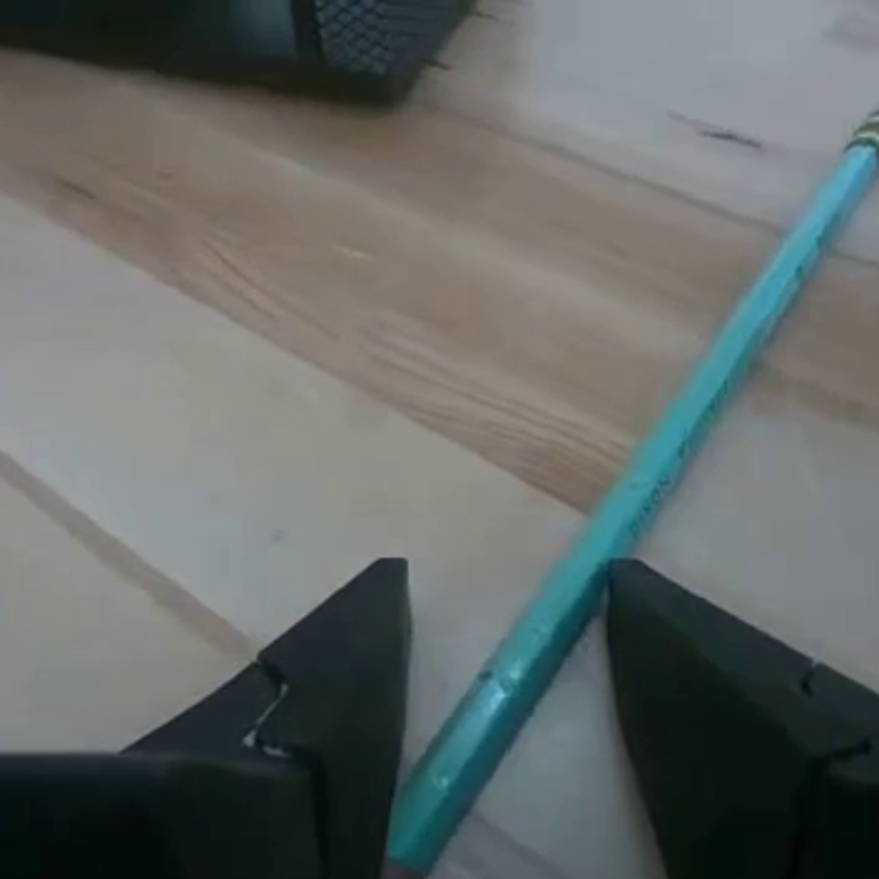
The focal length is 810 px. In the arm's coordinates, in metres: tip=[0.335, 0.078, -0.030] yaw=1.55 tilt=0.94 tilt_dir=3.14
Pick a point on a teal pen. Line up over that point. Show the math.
Teal pen: at (496, 705)
Where the gripper would land: (509, 590)
Error right in the picture ≈ -0.003 m
Error up in the picture ≈ -0.017 m
Picture right, in the arm's axes = (cos(yaw), sin(yaw)) = (cos(1.55), sin(1.55)) = (0.021, 1.000)
Picture up, in the arm's axes = (-sin(yaw), cos(yaw)) = (-1.000, 0.021)
Move = error right * picture right + error up * picture up = -0.003 * (0.021, 1.000) + (-0.017) * (-1.000, 0.021) = (0.017, -0.003) m
Target = tip + move = (0.335, 0.078) + (0.017, -0.003) = (0.352, 0.075) m
Length of the move = sqrt(0.017^2 + (-0.003)^2) = 0.017 m
Lined up already (within 0.02 m)? 0.017 < 0.02, so yes
